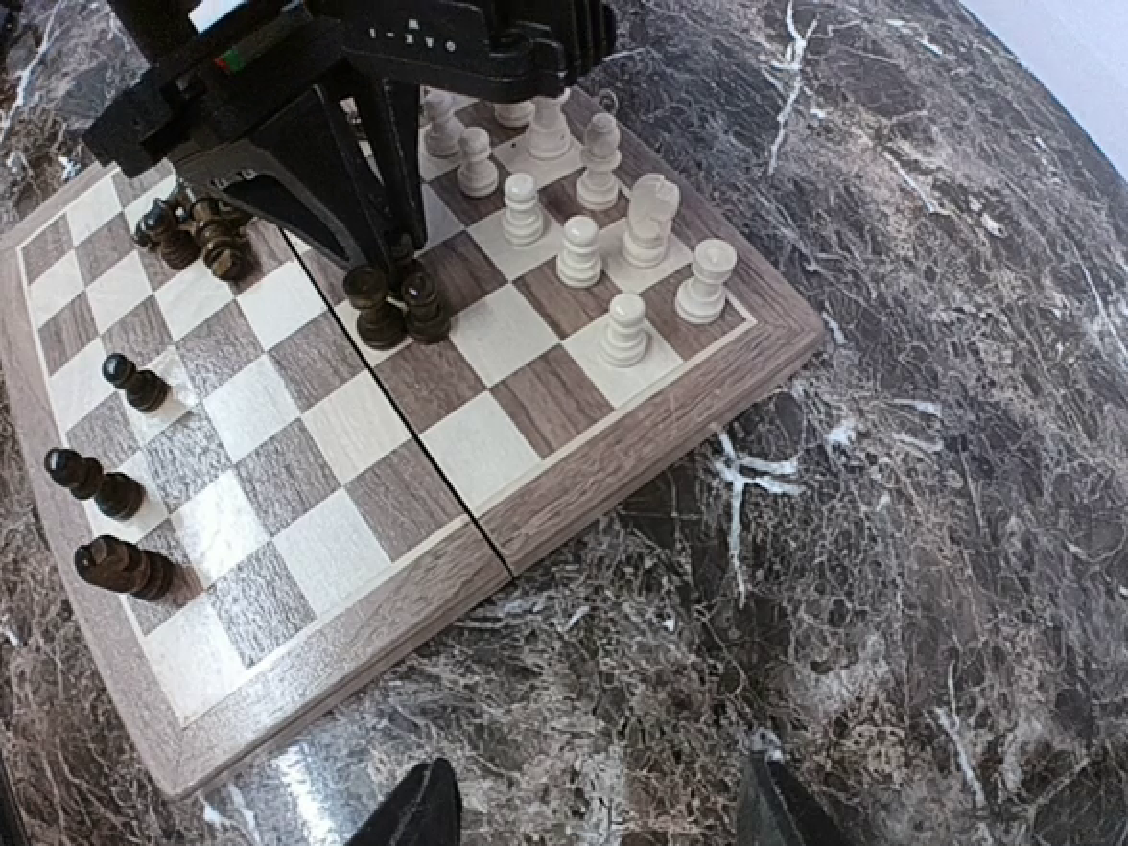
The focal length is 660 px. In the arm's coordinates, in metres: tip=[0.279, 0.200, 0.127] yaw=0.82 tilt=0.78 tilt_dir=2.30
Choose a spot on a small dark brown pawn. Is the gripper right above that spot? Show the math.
Small dark brown pawn: pixel (380, 325)
Spot straight below the gripper: (568, 733)
Gap right in the picture ≈ -0.065 m
Gap up in the picture ≈ 0.128 m
Picture right, in the arm's axes = (cos(yaw), sin(yaw)) = (cos(0.82), sin(0.82)) = (0.682, 0.731)
Picture up, in the arm's axes = (-sin(yaw), cos(yaw)) = (-0.731, 0.682)
Move = gap right × picture right + gap up × picture up = -0.065 × (0.682, 0.731) + 0.128 × (-0.731, 0.682) = (-0.138, 0.040) m
Goal = tip + move = (0.279, 0.200) + (-0.138, 0.040) = (0.141, 0.240) m
Length of the move = √((-0.138)² + 0.040²) = 0.144 m
Lined up (within 0.02 m)? 0.144 ≥ 0.02, so no
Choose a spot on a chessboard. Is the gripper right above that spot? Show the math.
Chessboard: pixel (348, 490)
Spot straight below the gripper: (568, 733)
Gap right in the picture ≈ -0.072 m
Gap up in the picture ≈ 0.075 m
Picture right, in the arm's axes = (cos(yaw), sin(yaw)) = (cos(0.82), sin(0.82)) = (0.682, 0.731)
Picture up, in the arm's axes = (-sin(yaw), cos(yaw)) = (-0.731, 0.682)
Move = gap right × picture right + gap up × picture up = -0.072 × (0.682, 0.731) + 0.075 × (-0.731, 0.682) = (-0.104, -0.001) m
Goal = tip + move = (0.279, 0.200) + (-0.104, -0.001) = (0.175, 0.199) m
Length of the move = √((-0.104)² + (-0.001)²) = 0.104 m
Lined up (within 0.02 m)? 0.104 ≥ 0.02, so no
